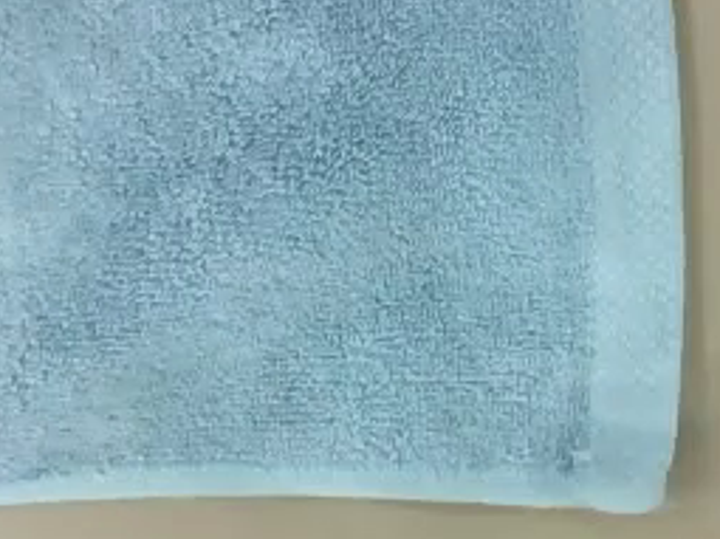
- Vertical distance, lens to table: 0.19 metres
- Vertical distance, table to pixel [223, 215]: 0.00 metres
